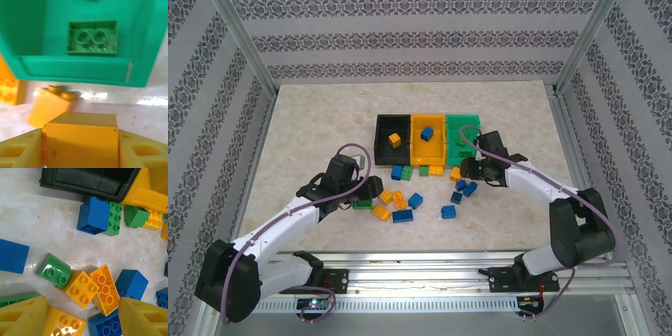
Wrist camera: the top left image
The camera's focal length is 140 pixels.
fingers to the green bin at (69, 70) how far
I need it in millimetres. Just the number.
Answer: 54
